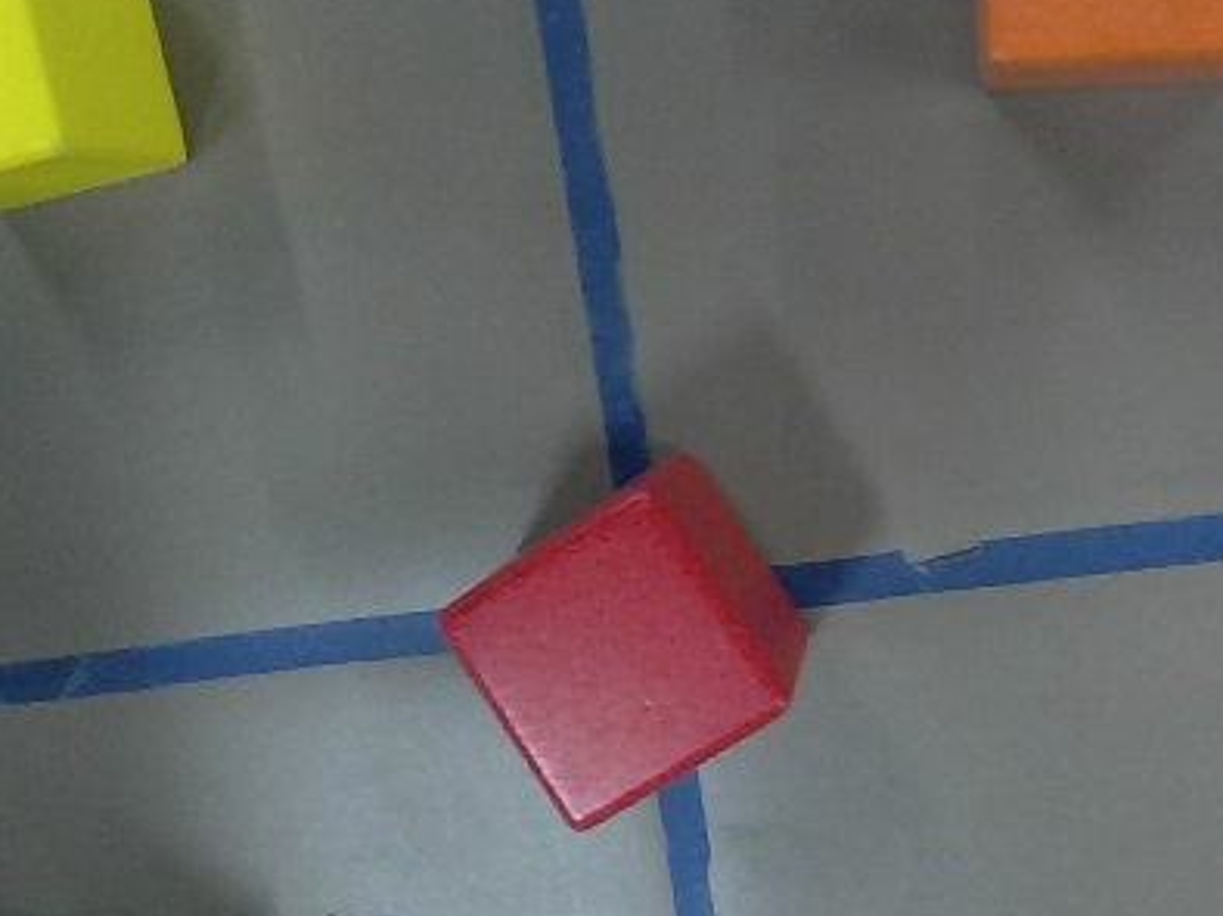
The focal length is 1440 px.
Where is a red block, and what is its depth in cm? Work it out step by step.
Position in the image: (634, 644)
Edge pixels: (562, 532), (708, 756)
Size in the image = √((708 - 562)² + (756 - 532)²) = 267 px
Physical size ≈ 4.9 cm
Depth = focal length × physical size / size in the image = 1440 × 4.9 / 267 = 26.4 cm
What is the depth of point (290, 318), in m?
0.31
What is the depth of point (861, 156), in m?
0.29
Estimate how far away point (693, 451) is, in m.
0.31
